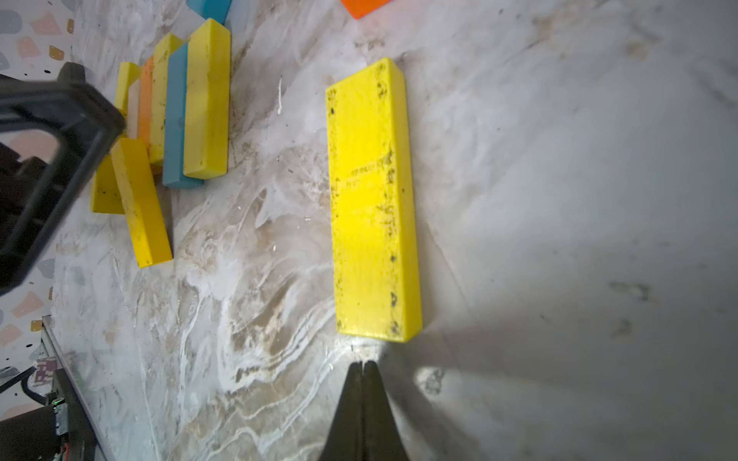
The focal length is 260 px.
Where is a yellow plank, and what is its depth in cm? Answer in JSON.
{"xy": [134, 176], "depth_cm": 19.3}
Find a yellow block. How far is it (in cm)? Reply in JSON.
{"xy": [373, 215], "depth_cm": 8.8}
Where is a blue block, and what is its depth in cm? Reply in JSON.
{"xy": [173, 176], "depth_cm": 17.7}
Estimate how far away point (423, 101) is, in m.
0.095
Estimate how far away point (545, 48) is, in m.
0.075
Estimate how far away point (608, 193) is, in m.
0.067
